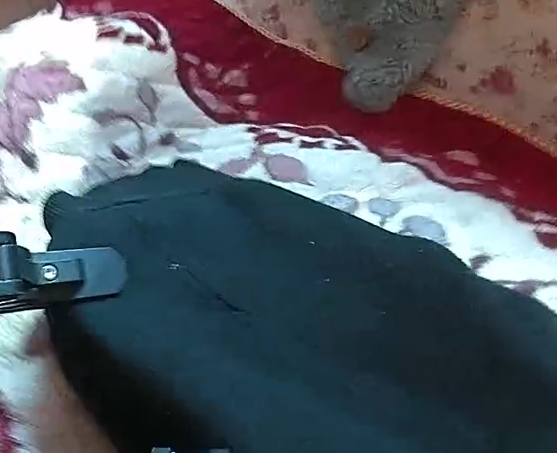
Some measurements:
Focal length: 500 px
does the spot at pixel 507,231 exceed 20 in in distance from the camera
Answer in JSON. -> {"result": false}
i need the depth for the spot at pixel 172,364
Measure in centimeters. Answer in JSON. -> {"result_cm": 15.6}
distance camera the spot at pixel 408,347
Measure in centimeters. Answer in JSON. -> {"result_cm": 15.7}
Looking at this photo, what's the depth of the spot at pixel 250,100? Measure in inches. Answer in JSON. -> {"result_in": 20.0}
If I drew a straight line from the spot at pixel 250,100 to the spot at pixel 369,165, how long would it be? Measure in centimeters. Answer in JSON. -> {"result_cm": 19.5}
